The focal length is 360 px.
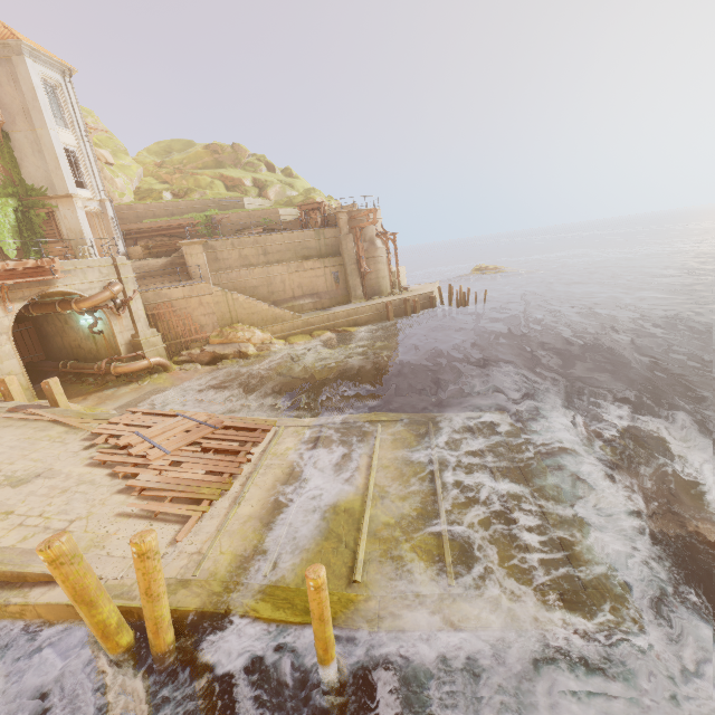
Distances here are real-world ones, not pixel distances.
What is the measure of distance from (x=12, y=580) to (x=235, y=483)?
427 centimetres

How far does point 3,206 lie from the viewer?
2238 cm

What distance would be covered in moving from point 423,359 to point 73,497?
1629 centimetres

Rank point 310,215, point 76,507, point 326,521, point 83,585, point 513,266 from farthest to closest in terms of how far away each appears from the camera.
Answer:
point 513,266 → point 310,215 → point 76,507 → point 326,521 → point 83,585

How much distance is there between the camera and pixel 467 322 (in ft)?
91.0

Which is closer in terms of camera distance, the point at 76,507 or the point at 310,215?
the point at 76,507

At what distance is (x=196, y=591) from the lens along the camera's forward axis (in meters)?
6.18

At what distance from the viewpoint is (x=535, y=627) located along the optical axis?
17.1 feet

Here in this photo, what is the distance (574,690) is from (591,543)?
2.43 meters

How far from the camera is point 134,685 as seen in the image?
5.80 metres

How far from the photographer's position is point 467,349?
21203mm

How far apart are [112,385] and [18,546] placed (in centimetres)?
1309

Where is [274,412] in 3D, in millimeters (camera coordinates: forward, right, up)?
(15289, -3559, -2365)

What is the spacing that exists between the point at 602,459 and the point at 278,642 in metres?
8.27

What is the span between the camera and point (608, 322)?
2266 cm

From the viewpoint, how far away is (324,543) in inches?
279

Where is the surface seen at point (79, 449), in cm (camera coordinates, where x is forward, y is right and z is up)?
(1045, -811, -269)

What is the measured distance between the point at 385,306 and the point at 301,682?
23.8 m

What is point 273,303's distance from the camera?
26.1 metres

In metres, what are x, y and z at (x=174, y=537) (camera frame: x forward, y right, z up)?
(7.46, -3.81, -3.77)

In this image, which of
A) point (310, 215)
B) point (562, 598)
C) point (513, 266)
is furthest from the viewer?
point (513, 266)

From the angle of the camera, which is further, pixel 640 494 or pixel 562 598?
pixel 640 494

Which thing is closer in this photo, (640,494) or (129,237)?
(640,494)
